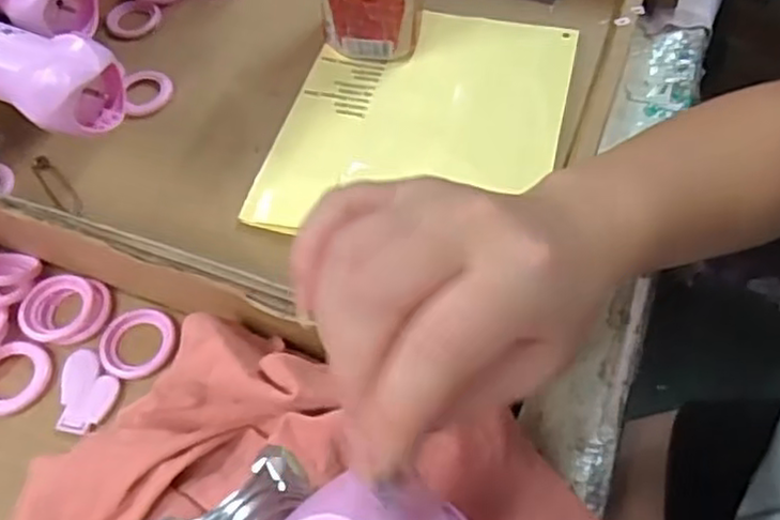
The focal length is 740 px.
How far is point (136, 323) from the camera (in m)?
0.380
